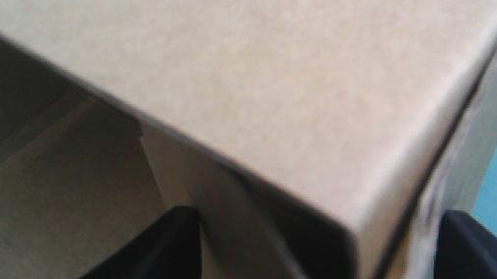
| fingertip centering move for the box near (312, 64) | 0 cm to the left, then 5 cm up. |
